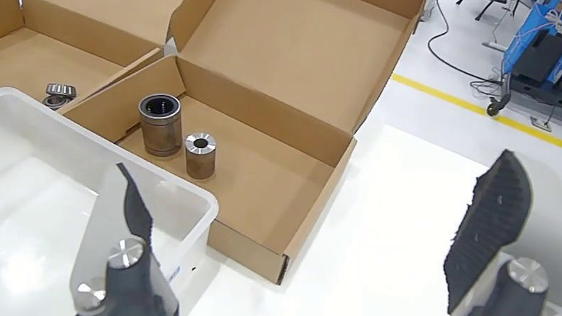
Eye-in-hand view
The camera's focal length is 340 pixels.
Please, the length of the dark cylinder @ (160, 125)? -> End to end, the dark cylinder @ (160, 125) spans about 8.4 centimeters.
please estimate depth for the bearing @ (59, 93) -> The range from the camera to the bearing @ (59, 93) is 47.3 centimeters.
With the gripper opened to 10 centimeters, will the dark cylinder @ (160, 125) fit between the fingers? -> yes
Estimate depth: the smaller steel bushing @ (201, 155). -> From the viewpoint of this photo, the smaller steel bushing @ (201, 155) is 41.8 centimeters away.
